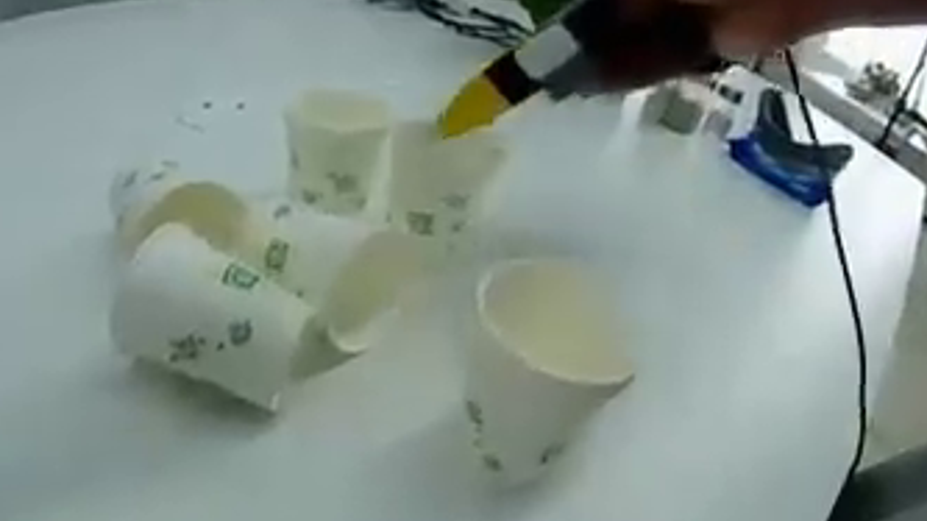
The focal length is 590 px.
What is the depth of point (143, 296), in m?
0.243
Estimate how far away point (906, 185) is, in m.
1.110
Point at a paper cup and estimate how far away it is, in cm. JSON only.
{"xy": [196, 310], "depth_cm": 24.6}
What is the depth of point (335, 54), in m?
0.722
